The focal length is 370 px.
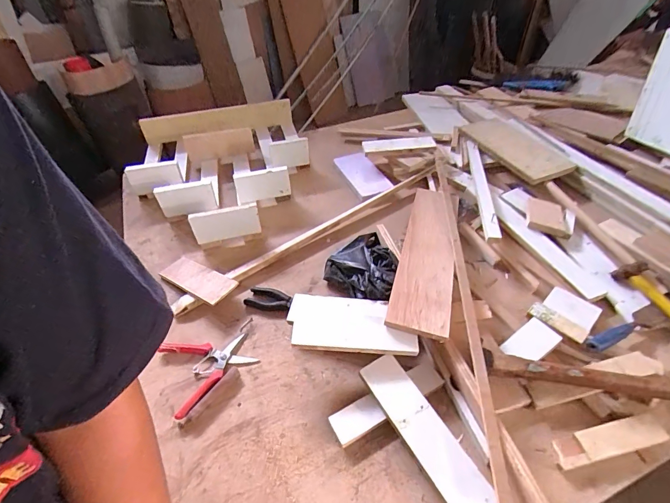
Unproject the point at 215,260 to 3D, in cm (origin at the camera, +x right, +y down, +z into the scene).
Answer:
(-28.6, 2.1, 88.1)

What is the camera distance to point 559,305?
2.296ft

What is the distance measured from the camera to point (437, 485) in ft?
1.692

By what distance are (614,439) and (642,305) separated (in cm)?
29.5

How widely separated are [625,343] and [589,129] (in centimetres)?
71.9

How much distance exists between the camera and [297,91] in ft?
7.288

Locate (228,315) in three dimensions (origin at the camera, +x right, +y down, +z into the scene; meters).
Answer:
(-0.214, 0.130, 0.745)

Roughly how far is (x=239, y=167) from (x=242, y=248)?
1.121ft

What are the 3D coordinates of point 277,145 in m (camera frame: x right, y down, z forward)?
(-0.162, -0.297, 1.031)

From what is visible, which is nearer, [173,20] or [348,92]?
[173,20]

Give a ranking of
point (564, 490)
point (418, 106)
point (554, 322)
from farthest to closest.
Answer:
point (418, 106) → point (554, 322) → point (564, 490)

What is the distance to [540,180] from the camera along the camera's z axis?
0.948 m

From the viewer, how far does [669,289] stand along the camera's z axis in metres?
0.717

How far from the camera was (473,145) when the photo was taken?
105.4 centimetres

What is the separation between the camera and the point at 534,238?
2.670ft

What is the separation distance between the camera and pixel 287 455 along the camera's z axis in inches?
22.14

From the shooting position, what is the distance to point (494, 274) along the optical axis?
79.1 centimetres

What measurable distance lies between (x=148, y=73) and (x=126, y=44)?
0.177 meters

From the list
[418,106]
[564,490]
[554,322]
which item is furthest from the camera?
[418,106]

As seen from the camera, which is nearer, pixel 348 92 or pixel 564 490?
pixel 564 490

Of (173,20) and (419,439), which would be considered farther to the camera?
(173,20)

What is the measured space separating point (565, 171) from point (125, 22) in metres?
2.211

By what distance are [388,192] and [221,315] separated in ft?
1.705
